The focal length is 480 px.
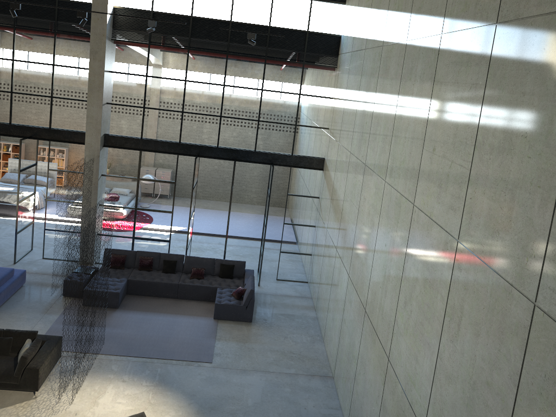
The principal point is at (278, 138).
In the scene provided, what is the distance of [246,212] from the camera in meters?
20.8

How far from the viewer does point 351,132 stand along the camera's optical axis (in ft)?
35.3

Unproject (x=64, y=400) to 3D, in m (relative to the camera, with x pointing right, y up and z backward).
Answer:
(-3.75, -4.59, -8.36)

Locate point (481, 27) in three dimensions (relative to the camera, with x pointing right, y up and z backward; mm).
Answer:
(2190, 1201, -5131)

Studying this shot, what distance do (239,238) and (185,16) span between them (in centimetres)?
832

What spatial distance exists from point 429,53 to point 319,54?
710 cm

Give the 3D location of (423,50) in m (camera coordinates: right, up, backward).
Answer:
(2.07, 1.25, -6.76)

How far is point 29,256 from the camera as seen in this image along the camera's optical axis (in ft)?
45.6

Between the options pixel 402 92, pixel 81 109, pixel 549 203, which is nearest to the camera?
pixel 549 203

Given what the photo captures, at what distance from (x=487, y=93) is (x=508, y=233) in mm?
1452

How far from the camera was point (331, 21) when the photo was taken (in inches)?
525

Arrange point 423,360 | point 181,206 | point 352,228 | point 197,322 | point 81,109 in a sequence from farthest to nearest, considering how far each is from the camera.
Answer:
point 181,206 > point 81,109 > point 197,322 > point 352,228 > point 423,360

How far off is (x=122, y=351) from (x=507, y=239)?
8.58 m

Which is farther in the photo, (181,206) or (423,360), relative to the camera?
(181,206)

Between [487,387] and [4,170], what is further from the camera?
[4,170]

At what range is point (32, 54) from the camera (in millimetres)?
13031

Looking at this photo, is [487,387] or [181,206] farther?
[181,206]

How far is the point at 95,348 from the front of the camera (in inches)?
370

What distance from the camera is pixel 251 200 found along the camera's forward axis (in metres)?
22.1

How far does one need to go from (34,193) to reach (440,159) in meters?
12.4

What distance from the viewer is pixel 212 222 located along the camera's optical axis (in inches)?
730

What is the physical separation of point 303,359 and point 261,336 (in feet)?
3.95

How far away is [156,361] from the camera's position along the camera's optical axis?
9.76 m
